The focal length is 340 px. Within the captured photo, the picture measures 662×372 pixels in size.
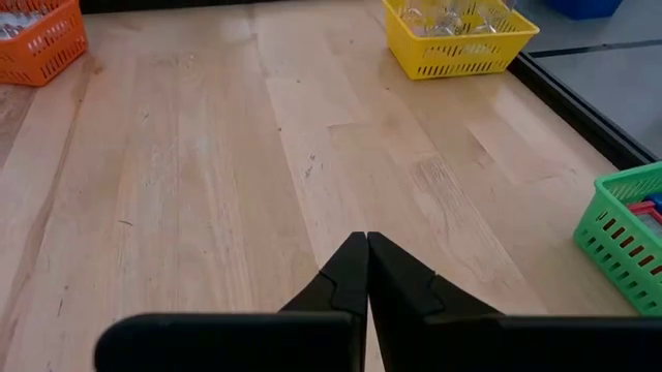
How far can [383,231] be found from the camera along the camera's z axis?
0.855 ft

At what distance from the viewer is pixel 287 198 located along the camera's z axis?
0.276m

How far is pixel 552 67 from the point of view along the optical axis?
2043 millimetres

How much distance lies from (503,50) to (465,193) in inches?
8.06

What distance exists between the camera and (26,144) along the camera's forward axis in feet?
0.986

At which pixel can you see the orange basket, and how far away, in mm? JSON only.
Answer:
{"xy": [42, 57], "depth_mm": 340}

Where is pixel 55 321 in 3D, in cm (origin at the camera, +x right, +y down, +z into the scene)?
(-17.2, 8.4, 20.7)

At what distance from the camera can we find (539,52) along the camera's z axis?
2.160 metres

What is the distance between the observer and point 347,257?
0.276 feet

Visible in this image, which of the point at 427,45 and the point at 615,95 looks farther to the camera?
the point at 615,95

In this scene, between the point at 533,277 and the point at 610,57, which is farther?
the point at 610,57

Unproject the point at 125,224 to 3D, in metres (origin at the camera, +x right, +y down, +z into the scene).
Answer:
(-0.157, 0.029, 0.253)

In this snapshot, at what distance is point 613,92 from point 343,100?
2243 millimetres

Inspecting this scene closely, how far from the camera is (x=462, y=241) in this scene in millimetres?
259

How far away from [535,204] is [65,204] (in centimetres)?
38.3

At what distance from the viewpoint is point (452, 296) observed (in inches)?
2.55

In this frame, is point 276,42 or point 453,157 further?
point 276,42

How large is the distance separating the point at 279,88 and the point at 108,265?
0.783ft
